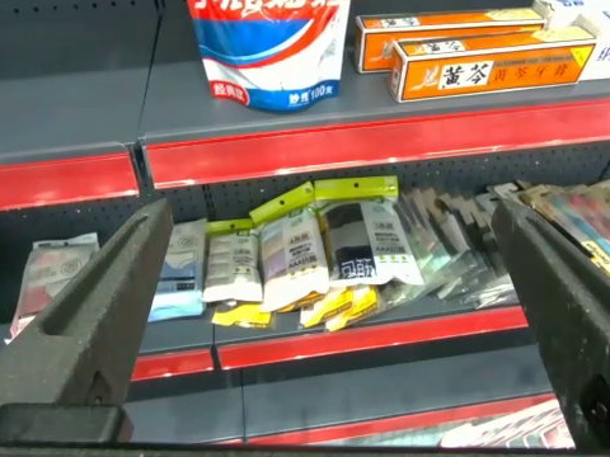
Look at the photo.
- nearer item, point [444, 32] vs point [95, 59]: Point [444, 32].
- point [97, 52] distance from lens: 47.2 centimetres.
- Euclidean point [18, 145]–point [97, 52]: 17.5 centimetres.
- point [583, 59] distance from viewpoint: 38.4 centimetres.
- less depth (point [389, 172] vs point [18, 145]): Point [18, 145].
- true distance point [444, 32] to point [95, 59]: 37.1 centimetres.
